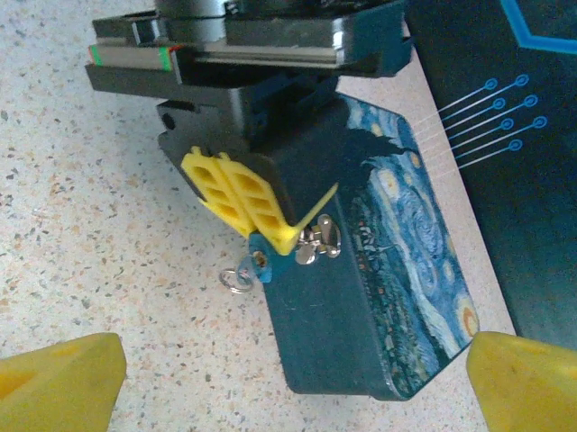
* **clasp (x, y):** column 315, row 244
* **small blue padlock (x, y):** column 262, row 259
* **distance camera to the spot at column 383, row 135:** 9.5 inches
